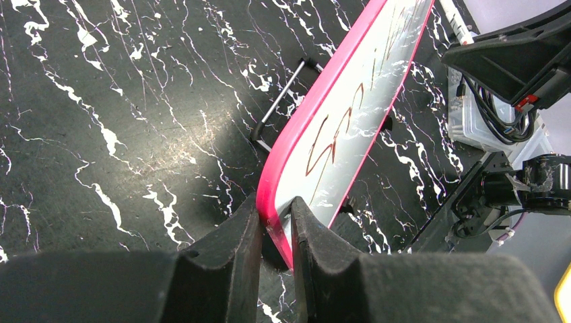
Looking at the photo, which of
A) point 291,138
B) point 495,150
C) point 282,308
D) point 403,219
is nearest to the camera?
point 291,138

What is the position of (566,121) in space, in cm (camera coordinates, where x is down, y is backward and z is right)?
(-9.5, -63.4, 63.1)

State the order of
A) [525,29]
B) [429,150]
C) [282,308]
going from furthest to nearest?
[429,150] → [282,308] → [525,29]

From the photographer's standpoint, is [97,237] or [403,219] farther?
[403,219]

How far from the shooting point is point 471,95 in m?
0.500

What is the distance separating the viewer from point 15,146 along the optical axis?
262 mm

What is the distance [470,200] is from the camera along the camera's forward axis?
508 mm

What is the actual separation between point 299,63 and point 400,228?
0.948 feet

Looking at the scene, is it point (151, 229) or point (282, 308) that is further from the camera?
point (282, 308)

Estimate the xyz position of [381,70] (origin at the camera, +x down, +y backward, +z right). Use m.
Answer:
(-0.070, -0.217, 0.076)

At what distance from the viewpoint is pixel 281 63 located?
15.53 inches

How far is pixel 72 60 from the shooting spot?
11.41 inches

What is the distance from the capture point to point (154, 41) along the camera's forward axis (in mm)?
327

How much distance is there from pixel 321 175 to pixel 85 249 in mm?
242

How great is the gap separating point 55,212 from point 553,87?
460mm

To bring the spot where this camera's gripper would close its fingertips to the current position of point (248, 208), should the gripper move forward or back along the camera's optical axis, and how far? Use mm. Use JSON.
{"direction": "back", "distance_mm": 33}

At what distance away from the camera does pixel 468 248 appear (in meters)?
0.507

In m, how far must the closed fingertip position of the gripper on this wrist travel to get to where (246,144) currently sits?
0.216

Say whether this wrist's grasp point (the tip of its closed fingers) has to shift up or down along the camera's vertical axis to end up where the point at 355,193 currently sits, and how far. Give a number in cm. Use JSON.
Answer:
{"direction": "down", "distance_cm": 2.4}

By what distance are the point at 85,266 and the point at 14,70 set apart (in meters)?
0.342

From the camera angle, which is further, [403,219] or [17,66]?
[403,219]

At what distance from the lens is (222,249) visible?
7.7 cm

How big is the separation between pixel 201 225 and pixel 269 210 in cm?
22.9

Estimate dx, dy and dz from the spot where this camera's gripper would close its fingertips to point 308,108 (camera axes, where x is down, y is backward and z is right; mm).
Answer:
(-39, 40, 13)

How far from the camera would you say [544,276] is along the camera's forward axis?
59.3 centimetres

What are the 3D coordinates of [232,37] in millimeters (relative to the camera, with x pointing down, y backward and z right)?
(-162, -369, -61)

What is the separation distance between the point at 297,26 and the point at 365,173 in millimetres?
235
